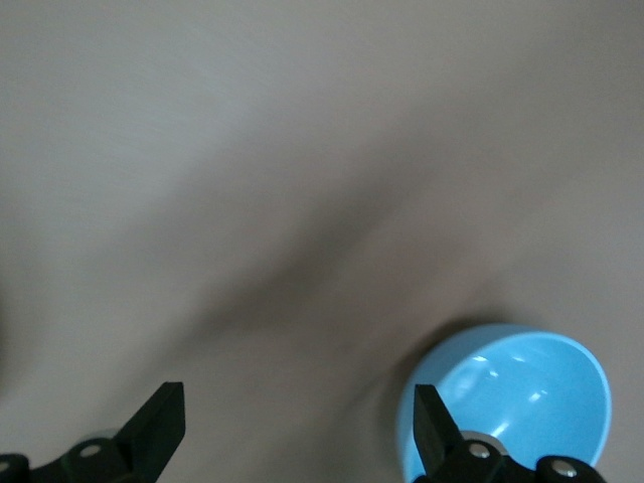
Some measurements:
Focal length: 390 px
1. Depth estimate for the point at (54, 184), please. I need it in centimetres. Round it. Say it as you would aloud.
twenty centimetres
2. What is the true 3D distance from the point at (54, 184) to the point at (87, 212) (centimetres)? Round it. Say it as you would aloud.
two centimetres
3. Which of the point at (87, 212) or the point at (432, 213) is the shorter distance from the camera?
the point at (87, 212)
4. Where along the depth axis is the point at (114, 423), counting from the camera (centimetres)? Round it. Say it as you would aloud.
twenty-three centimetres
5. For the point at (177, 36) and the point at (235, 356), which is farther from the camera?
the point at (235, 356)
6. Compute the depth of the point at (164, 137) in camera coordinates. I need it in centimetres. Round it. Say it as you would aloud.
twenty-one centimetres
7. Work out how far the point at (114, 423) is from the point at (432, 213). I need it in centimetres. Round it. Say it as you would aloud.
twenty-four centimetres
